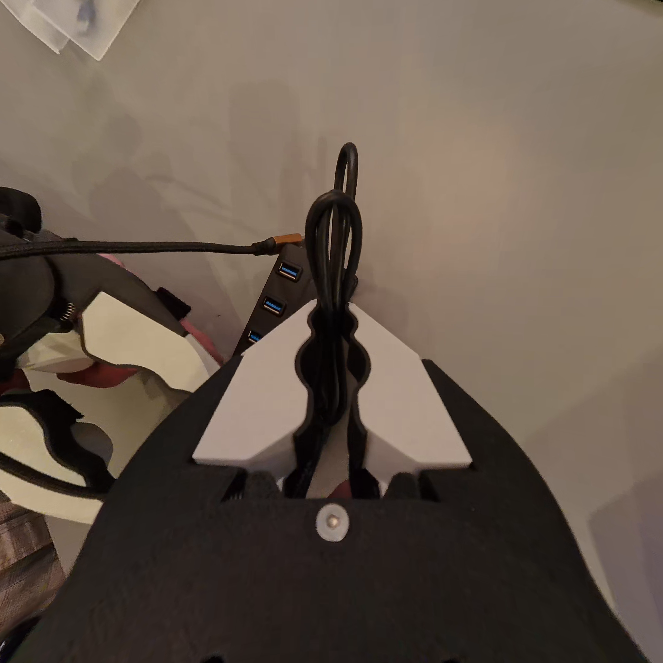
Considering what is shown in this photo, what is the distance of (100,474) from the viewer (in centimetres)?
13.3

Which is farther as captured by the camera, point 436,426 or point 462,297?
point 462,297

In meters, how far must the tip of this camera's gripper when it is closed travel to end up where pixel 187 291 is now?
0.127

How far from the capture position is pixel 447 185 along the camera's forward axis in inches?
6.16

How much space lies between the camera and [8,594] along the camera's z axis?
0.211 meters

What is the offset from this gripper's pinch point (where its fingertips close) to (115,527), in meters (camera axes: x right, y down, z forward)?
(-0.041, 0.051, -0.100)

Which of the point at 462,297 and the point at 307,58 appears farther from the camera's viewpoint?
the point at 307,58

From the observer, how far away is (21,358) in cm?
12.8

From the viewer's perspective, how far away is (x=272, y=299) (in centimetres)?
16.4

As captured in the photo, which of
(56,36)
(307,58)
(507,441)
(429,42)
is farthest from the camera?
(56,36)

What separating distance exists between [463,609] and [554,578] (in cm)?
1.9

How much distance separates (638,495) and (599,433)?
0.027 meters

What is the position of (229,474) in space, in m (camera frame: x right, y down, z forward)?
(-0.022, 0.031, 0.061)

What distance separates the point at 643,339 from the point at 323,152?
0.651 feet

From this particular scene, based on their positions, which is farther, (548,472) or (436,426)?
(548,472)

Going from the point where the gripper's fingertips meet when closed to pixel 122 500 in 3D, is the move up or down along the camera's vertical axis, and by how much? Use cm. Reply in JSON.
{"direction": "down", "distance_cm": 4.9}

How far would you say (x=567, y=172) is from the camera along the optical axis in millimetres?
138

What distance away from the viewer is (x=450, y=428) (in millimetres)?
71

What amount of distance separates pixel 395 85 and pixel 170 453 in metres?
0.223

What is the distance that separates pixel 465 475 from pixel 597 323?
12.1cm

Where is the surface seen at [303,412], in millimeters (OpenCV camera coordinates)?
(-8, 22, 75)

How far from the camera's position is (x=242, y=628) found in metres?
0.039

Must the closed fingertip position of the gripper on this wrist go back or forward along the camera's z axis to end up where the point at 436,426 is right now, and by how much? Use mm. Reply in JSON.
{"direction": "back", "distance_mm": 81}

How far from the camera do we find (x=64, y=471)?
0.122 m

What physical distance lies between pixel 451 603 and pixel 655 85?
22.1 centimetres

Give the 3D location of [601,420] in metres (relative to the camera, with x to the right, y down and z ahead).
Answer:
(0.122, 0.040, 0.126)

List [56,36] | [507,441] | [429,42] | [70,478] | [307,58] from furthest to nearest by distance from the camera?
[56,36], [307,58], [429,42], [70,478], [507,441]
